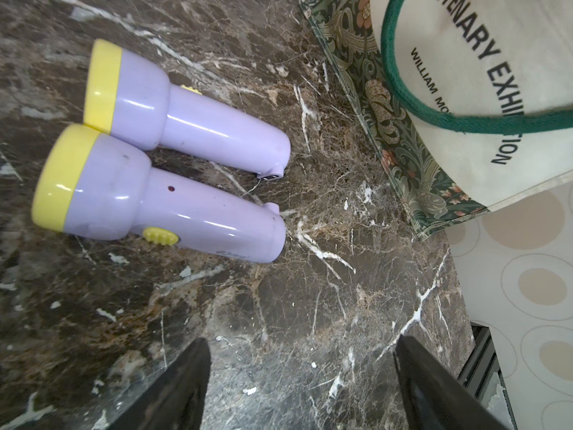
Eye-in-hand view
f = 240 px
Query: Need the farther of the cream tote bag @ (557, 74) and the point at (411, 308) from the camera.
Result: point at (411, 308)
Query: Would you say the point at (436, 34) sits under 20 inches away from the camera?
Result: yep
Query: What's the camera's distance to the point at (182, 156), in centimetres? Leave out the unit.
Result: 17.2
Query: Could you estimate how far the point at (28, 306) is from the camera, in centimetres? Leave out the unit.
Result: 11.7
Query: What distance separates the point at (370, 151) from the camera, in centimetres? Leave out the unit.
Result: 32.0
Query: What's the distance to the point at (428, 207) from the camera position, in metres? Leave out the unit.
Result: 0.316
